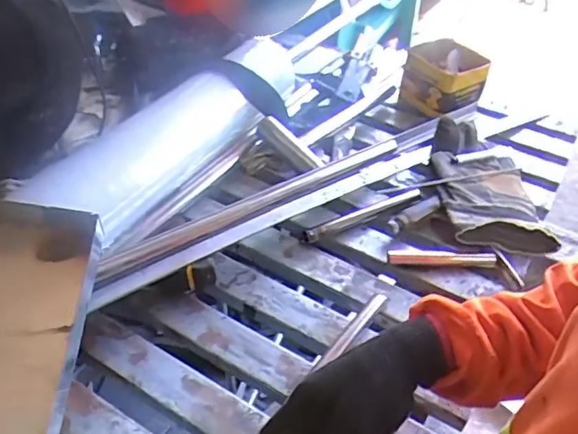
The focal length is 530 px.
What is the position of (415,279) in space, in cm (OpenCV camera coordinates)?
(16.2, 8.0, 68.3)

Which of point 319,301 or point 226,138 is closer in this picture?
point 319,301

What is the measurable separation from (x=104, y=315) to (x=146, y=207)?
0.524 feet

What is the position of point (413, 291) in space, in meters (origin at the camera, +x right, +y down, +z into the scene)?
(0.155, 0.092, 0.665)

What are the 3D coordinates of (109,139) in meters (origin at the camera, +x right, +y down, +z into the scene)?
(-0.234, -0.101, 0.696)

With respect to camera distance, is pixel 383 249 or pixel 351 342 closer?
pixel 351 342

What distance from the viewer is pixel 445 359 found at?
0.403m

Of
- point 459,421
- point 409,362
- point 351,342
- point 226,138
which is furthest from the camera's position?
point 226,138

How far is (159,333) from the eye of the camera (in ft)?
1.977

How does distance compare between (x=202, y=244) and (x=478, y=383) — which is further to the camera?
(x=202, y=244)

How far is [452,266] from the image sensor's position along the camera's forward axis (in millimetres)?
693

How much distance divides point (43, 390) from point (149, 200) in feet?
0.866

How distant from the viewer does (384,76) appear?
1.045m

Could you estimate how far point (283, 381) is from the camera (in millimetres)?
567

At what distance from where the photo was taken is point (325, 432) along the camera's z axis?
384 mm

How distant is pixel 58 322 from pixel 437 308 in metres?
0.383

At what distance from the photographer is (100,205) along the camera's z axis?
29.75 inches

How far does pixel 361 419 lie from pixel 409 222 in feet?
1.268

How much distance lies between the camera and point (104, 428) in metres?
0.523

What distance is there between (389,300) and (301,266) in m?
0.120

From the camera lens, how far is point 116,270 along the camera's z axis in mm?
596

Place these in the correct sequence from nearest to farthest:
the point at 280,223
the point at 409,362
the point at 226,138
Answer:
the point at 409,362 < the point at 280,223 < the point at 226,138

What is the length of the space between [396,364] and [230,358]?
248mm
